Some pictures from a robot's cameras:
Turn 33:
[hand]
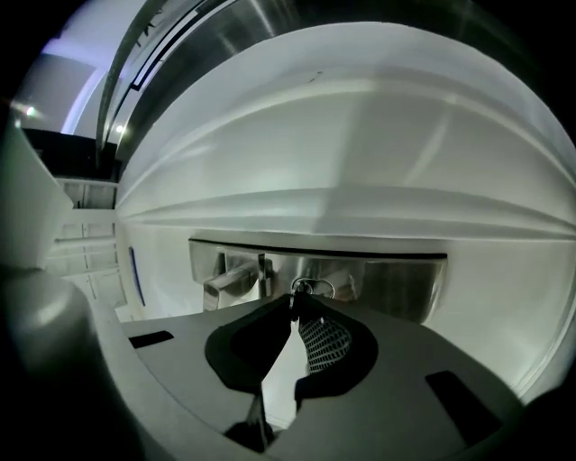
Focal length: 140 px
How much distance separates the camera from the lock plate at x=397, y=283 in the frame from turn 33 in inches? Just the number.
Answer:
3.7
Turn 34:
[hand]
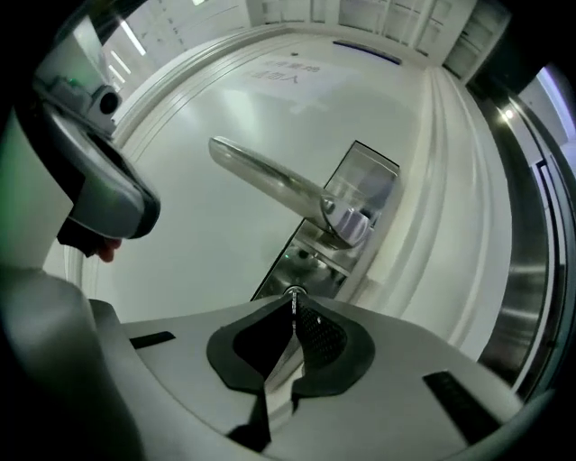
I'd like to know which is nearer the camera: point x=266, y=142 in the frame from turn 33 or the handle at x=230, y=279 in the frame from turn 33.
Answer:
point x=266, y=142 in the frame from turn 33
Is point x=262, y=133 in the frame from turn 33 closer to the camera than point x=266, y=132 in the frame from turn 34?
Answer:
Yes
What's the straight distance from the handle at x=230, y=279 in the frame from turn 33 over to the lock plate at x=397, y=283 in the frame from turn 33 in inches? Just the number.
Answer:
6.0
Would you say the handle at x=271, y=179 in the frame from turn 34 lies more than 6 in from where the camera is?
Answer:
No
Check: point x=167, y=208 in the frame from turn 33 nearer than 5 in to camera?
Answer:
No
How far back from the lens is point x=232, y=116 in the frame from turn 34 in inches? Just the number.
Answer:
7.4
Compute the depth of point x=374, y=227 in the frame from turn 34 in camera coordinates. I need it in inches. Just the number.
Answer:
5.1
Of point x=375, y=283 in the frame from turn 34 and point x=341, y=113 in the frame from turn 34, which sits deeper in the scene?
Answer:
point x=341, y=113 in the frame from turn 34
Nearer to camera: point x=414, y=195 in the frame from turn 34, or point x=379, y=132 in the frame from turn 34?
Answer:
point x=414, y=195 in the frame from turn 34
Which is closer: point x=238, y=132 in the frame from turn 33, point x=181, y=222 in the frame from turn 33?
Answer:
point x=238, y=132 in the frame from turn 33
